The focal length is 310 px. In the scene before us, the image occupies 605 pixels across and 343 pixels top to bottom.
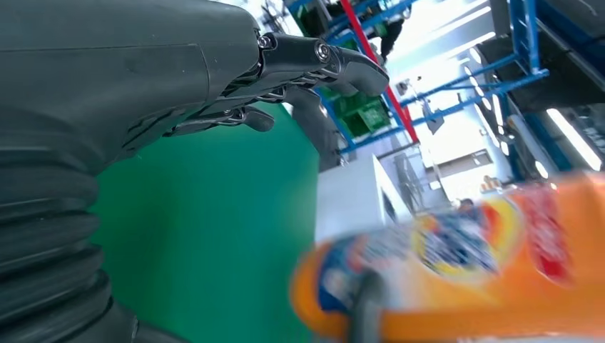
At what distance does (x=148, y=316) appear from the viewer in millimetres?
365

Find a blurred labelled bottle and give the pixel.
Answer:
(464, 265)
